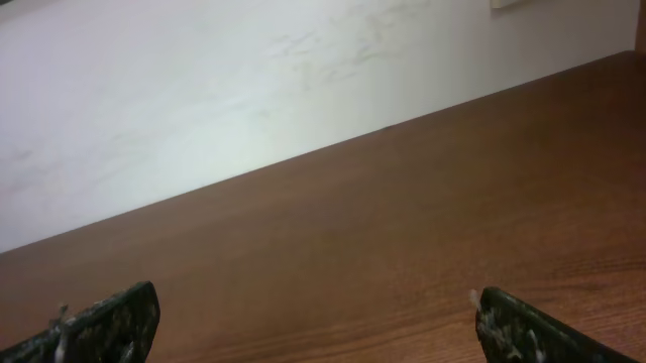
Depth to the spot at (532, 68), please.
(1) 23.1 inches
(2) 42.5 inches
1
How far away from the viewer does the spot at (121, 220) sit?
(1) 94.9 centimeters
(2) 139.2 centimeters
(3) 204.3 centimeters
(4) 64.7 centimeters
4
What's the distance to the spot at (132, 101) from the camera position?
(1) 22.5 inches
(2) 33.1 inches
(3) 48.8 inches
1
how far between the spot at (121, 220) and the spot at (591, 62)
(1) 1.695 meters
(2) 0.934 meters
2
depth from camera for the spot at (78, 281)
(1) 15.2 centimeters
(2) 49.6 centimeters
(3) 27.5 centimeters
2
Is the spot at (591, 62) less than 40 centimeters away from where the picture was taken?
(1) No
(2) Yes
1
